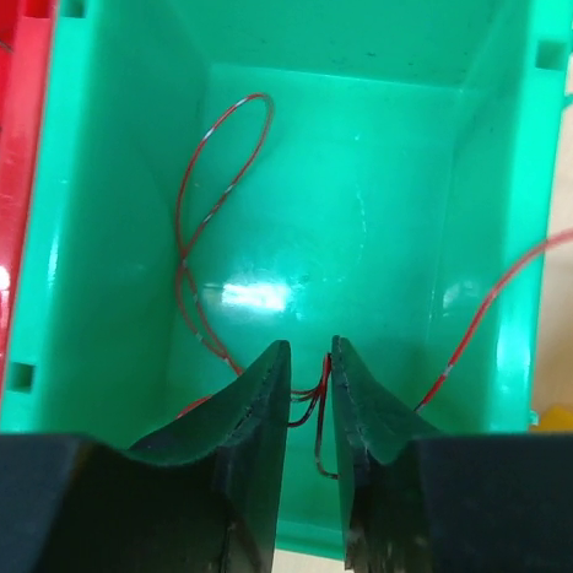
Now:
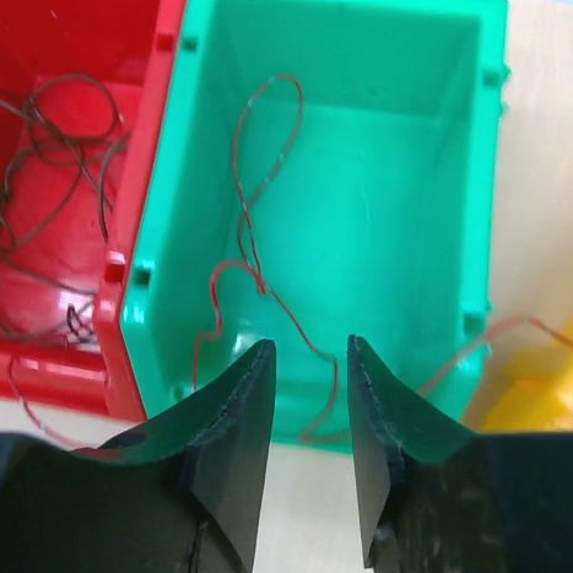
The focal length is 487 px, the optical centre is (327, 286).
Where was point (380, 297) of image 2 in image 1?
[380, 334]
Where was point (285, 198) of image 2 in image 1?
[255, 201]
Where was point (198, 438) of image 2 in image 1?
on the gripper
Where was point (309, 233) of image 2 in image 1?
[287, 249]
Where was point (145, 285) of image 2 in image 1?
[27, 387]
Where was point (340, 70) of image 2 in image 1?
[323, 25]
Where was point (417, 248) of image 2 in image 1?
[429, 270]
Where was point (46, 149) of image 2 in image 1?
out of view
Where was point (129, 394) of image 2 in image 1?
hidden
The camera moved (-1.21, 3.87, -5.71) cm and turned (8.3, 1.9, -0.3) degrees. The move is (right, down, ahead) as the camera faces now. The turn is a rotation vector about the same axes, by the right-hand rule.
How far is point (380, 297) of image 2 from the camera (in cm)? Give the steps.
Same point in image 1: (380, 334)
Lens distortion: small
Without the rotation = (380, 334) rotated by (-8.3, -1.9, 0.3) degrees = (364, 407)
Parallax in y = 407 − 297 = 110 px
Pixels from centre = 407 − 286 = 121 px
Depth = (focal length × move down − pixels from centre × move ahead) / parallax = (487 × 3.87 − 121 × (-5.71)) / 110 = (1884.69 − (-690.91)) / 110 = 2575.6 / 110 = 23.4 cm
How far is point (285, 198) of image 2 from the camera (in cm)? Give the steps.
Same point in image 1: (255, 201)
Lens distortion: small
Without the rotation = (255, 201) rotated by (-8.3, -1.9, 0.3) degrees = (240, 272)
Parallax in y = 272 − 198 = 74 px
Pixels from centre = 272 − 286 = -14 px
Depth = (focal length × move down − pixels from centre × move ahead) / parallax = (487 × 3.87 − (-14) × (-5.71)) / 74 = (1884.69 − 79.94) / 74 = 1804.75 / 74 = 24.4 cm
